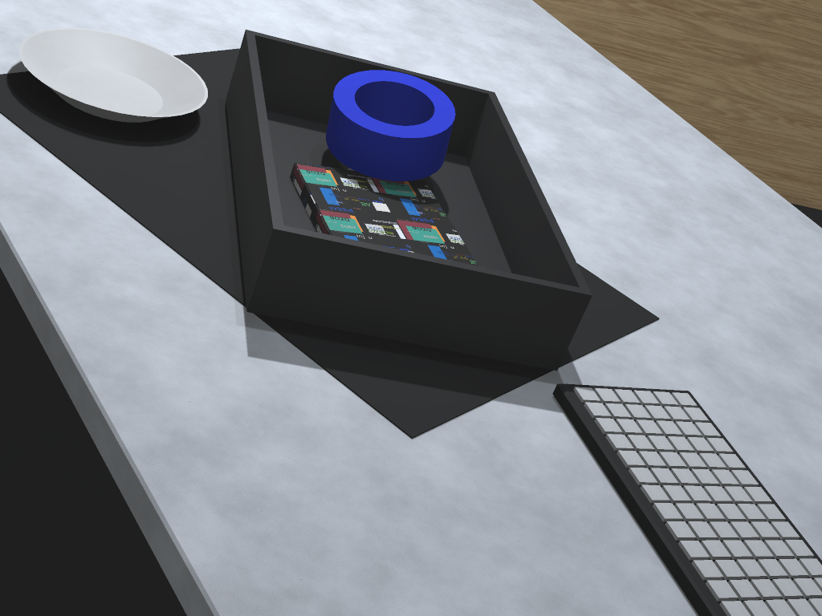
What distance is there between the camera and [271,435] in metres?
0.924

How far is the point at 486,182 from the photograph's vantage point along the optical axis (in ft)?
4.398

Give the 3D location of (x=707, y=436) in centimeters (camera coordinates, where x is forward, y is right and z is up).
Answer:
(107.8, 23.3, -10.1)

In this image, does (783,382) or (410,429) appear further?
(783,382)

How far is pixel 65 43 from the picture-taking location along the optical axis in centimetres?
129.8

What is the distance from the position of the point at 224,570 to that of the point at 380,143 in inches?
21.21

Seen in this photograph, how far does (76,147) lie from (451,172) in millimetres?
383

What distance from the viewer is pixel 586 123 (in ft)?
5.350

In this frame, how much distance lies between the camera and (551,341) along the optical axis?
3.608 feet

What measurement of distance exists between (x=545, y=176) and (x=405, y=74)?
216mm

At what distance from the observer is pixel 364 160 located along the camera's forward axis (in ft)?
4.120

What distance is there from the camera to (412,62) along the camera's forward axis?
161.2 cm

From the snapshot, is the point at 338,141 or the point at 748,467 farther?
the point at 338,141

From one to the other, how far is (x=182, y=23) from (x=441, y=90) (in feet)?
1.020

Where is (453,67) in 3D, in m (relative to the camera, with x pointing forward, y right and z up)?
(1.642, 0.051, 0.288)

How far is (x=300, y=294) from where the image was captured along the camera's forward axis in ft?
3.408

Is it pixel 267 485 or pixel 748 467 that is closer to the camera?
pixel 267 485

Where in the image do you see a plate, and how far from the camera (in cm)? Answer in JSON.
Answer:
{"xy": [112, 74], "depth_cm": 130.4}
